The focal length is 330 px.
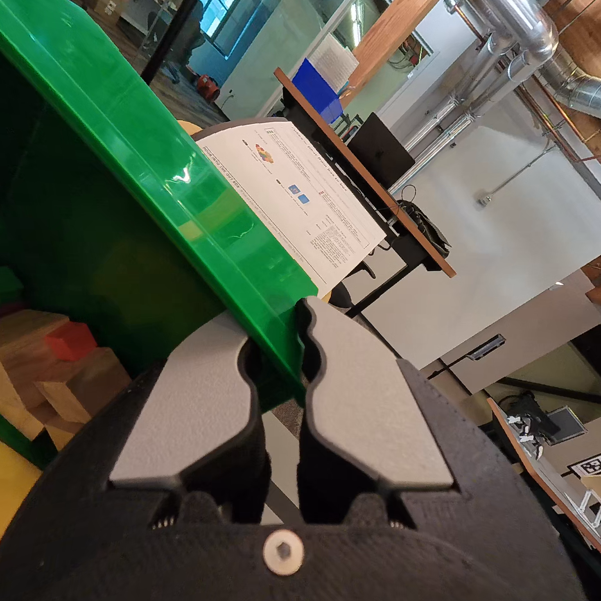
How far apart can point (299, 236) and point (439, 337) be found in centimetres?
465.5

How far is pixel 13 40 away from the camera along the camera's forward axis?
0.09 meters

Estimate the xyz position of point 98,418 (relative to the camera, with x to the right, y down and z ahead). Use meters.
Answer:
(-0.046, 0.027, 0.070)

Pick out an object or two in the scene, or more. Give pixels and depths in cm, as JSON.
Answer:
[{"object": "green box", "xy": [93, 137], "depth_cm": 9.5}, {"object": "cubes", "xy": [12, 354], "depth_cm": 19.5}]

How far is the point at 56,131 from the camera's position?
0.19 metres

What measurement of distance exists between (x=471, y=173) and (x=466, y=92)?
88.3cm

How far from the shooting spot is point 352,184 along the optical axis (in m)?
1.77

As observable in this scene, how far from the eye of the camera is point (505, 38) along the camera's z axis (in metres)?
2.64

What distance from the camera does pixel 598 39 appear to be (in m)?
3.13

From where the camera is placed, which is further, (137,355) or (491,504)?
(137,355)

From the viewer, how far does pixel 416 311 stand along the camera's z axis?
4.63 m

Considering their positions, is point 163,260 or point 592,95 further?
point 592,95

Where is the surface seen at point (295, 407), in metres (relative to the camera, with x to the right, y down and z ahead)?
(-0.035, 0.694, 2.061)

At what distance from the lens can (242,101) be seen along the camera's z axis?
5.10m

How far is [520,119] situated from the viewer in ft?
12.94

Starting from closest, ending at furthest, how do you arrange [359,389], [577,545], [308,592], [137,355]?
1. [308,592]
2. [359,389]
3. [137,355]
4. [577,545]

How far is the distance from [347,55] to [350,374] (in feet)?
5.62

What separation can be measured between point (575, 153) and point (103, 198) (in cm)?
472.1
